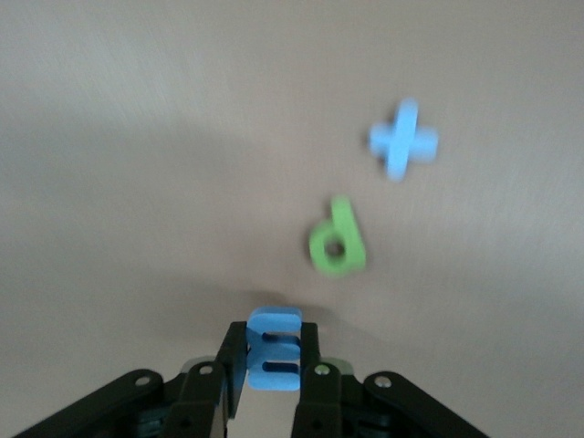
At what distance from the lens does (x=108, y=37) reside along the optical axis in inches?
6.32

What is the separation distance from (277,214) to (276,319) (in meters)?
0.051

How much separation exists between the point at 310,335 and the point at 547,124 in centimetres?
14.2

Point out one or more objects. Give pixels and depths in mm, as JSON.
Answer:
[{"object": "blue letter", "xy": [273, 349], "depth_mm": 145}]

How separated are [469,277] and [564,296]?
4.7 cm

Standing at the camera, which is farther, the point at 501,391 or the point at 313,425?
the point at 501,391

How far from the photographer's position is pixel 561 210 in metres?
0.164

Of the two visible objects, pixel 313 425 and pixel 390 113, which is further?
pixel 390 113

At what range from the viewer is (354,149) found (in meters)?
0.163

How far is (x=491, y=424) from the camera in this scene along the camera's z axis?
18.0 cm

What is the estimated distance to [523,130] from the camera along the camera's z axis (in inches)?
6.27

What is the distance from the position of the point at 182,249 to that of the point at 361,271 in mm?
88

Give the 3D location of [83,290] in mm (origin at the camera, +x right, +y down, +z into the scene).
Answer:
(-107, 34, 178)

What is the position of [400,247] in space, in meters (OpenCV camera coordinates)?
(0.050, 0.012, 0.169)

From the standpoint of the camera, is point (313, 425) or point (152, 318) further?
point (152, 318)

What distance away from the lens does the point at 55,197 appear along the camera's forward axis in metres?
0.172

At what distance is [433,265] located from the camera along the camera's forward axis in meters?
0.170

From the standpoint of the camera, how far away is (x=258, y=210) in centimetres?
16.9
